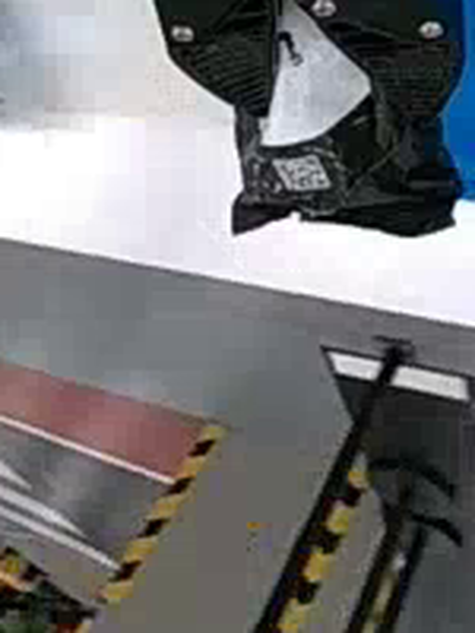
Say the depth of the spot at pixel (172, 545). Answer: ~254 cm
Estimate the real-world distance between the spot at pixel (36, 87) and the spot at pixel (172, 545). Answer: ~227 cm
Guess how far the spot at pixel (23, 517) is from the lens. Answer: ~699 cm
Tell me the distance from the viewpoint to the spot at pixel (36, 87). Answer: ~52 cm
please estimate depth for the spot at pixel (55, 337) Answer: ~305 cm
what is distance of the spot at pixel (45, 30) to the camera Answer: ~46 cm
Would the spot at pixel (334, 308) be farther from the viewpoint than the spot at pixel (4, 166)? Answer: Yes
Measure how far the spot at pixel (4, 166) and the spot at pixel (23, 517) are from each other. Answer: ~701 cm
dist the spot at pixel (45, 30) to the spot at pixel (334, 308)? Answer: ~147 cm
